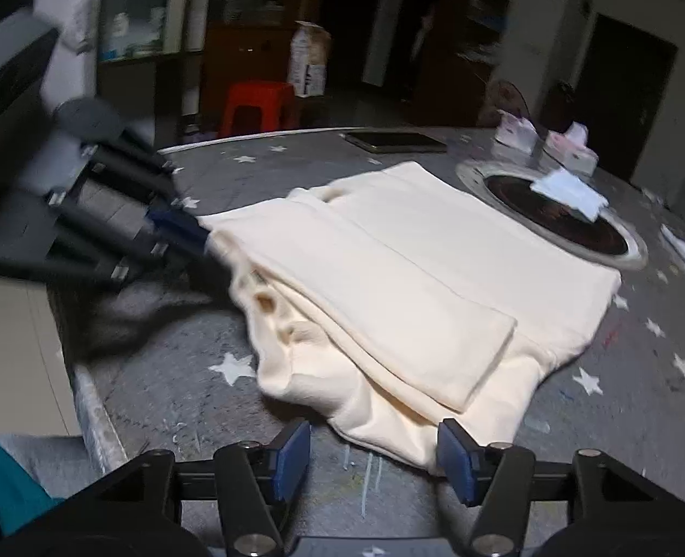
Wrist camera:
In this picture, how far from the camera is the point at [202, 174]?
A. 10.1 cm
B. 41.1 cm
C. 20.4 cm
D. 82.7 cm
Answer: B.
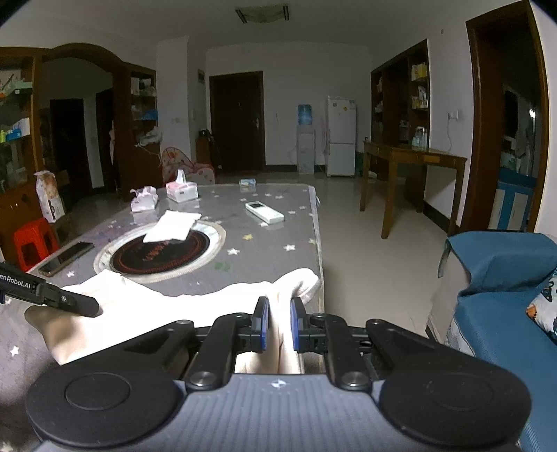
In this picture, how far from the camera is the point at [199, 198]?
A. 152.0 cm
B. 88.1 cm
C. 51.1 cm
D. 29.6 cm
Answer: B.
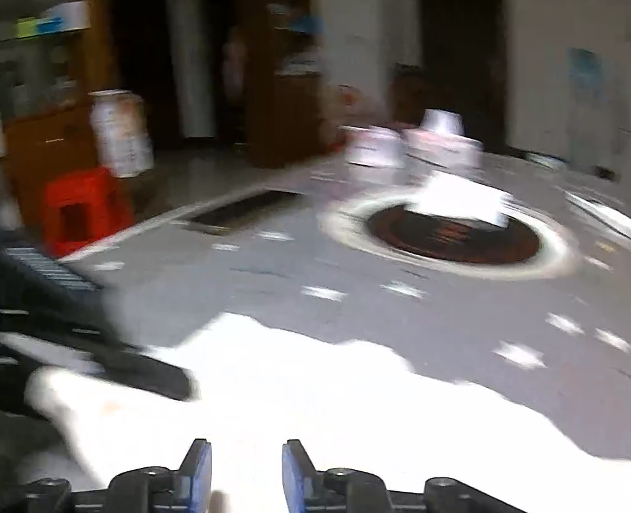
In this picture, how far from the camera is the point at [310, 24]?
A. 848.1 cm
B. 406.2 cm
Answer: B.
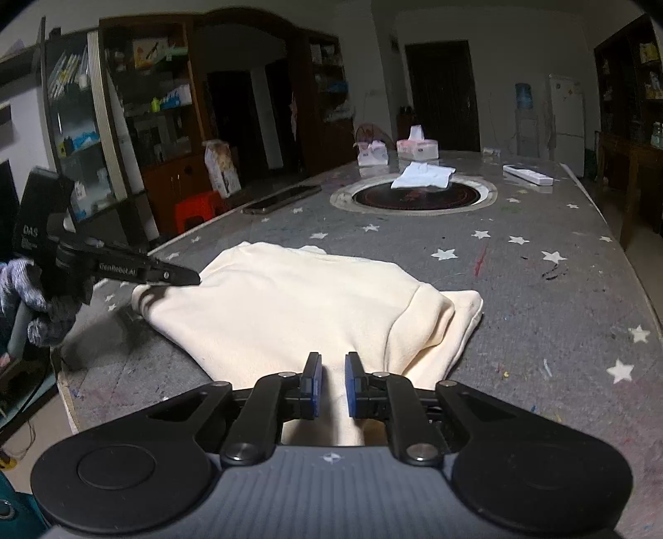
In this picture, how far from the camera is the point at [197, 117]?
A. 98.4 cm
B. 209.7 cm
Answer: B.
